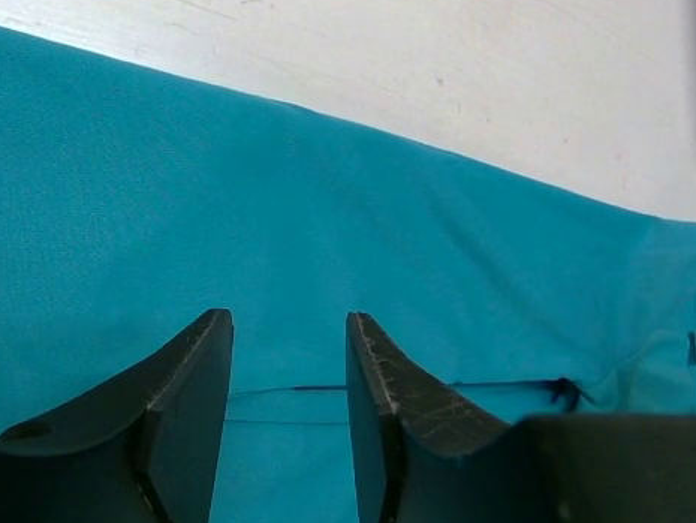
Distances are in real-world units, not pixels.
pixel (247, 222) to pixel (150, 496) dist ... 16 cm
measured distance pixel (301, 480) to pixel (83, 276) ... 12 cm
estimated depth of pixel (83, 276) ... 19 cm
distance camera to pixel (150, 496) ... 8 cm
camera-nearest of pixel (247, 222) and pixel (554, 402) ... pixel (247, 222)
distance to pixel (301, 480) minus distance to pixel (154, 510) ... 16 cm
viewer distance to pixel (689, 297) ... 44 cm
